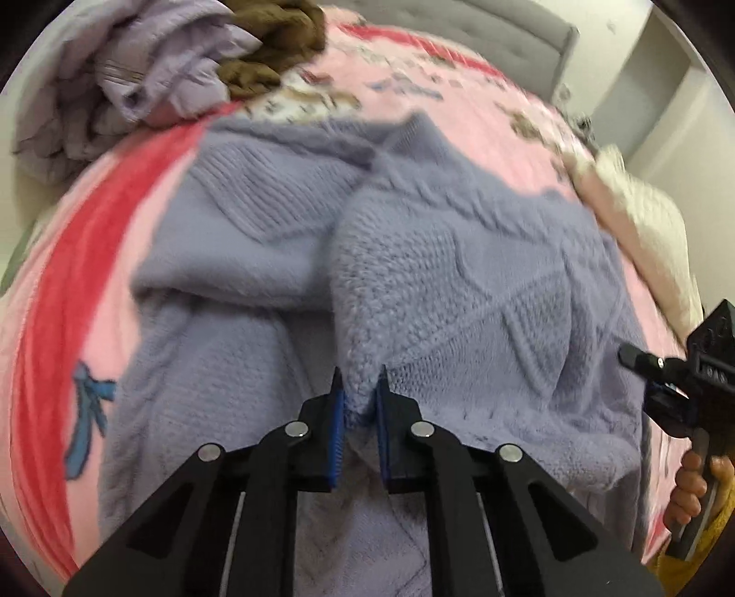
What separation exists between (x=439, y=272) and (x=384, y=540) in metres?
0.153

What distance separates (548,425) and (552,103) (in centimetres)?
201.2

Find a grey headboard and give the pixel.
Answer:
(504, 32)

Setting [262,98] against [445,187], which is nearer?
[445,187]

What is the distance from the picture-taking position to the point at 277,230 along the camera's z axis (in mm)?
177

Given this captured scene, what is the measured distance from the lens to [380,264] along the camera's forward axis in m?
0.134

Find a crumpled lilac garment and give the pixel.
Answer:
(138, 77)

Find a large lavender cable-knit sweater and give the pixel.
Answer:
[459, 274]

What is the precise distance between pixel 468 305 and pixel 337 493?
0.399 feet

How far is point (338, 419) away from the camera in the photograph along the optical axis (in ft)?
0.270

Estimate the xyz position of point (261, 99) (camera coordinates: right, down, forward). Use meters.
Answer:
(-0.150, -0.308, 0.309)

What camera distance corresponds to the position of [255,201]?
0.596ft

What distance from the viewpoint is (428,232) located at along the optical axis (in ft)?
0.507

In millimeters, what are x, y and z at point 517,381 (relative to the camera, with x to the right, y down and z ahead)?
(95, 45, 154)

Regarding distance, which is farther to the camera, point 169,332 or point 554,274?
point 554,274

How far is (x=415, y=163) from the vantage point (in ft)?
0.610

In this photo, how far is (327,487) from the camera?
0.062m

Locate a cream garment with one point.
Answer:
(643,216)

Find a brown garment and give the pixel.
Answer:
[275, 46]

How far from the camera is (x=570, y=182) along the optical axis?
16.08 inches

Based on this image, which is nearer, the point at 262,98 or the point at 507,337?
the point at 507,337

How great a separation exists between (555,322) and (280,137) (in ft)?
0.854
